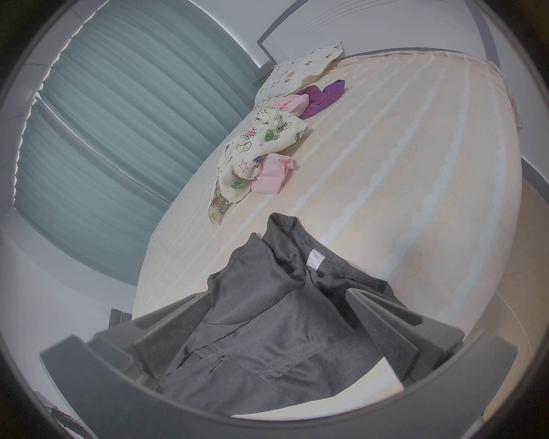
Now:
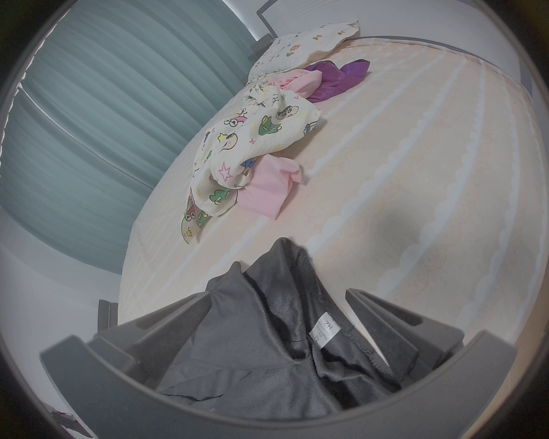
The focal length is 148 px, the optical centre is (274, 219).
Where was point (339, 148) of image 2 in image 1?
[319, 145]
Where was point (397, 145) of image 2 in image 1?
[357, 135]
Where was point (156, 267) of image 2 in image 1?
[180, 255]
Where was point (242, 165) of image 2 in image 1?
[254, 161]
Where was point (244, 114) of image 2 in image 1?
[254, 130]
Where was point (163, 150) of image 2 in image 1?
[179, 168]
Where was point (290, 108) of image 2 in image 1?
[286, 124]
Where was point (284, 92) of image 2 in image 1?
[282, 113]
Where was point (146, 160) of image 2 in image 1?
[165, 177]
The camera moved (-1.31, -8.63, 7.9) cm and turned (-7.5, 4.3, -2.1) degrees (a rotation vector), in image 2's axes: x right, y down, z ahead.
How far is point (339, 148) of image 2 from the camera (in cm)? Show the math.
Same point in image 1: (319, 145)
Lens distortion: too large to triangulate
Estimated depth ≈ 18.8 cm
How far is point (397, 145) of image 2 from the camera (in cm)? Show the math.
Same point in image 1: (357, 135)
Lens distortion: too large to triangulate
Estimated depth ≈ 14.1 cm
